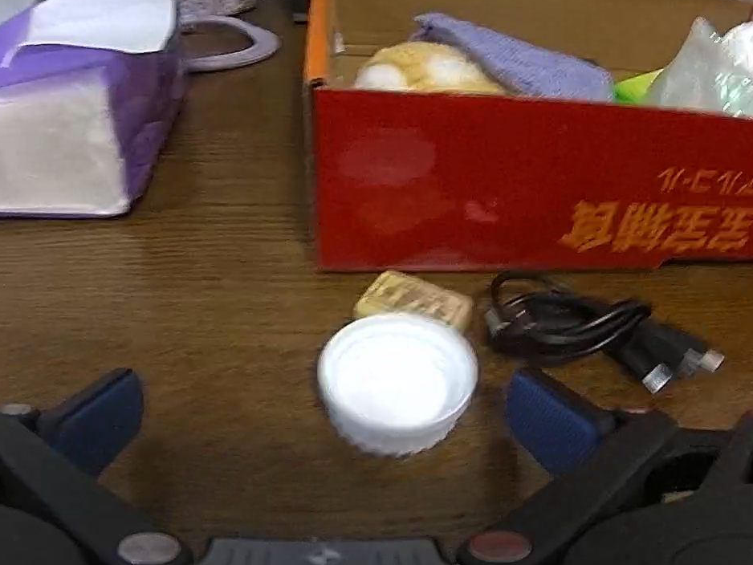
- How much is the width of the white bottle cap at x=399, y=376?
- About 1.7 inches across.
